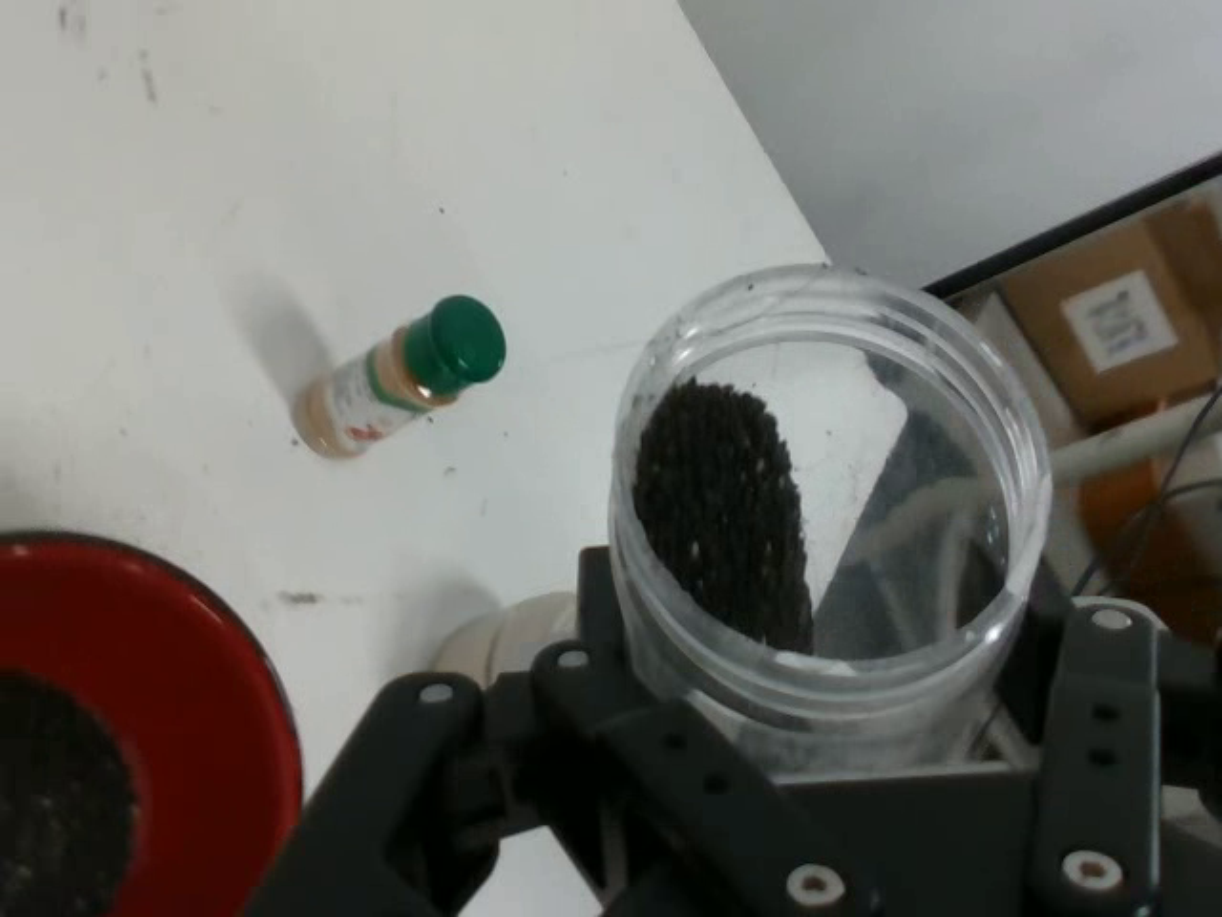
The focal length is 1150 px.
Q: Looking at the picture, what's the actual width of the green-capped spice bottle?
A: 1.3 in
Q: To grasp the green cap, what opening width is needed?
A: 1.6 in
Q: the green cap vs the red bowl, which is further away
A: the green cap
Q: How far is it from the red bowl at <107, 621> over to the green-capped spice bottle at <413, 373>?
A: 5.6 in
